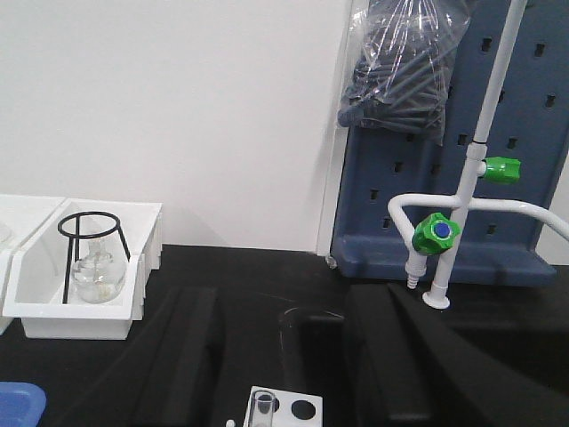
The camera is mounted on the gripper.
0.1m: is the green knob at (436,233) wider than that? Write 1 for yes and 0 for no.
0
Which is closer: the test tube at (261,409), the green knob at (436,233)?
Of the test tube at (261,409) and the green knob at (436,233), the shallower in depth is the test tube.
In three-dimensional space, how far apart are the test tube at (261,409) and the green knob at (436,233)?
The green knob at (436,233) lies at a distance from the test tube at (261,409) of about 25.3cm.
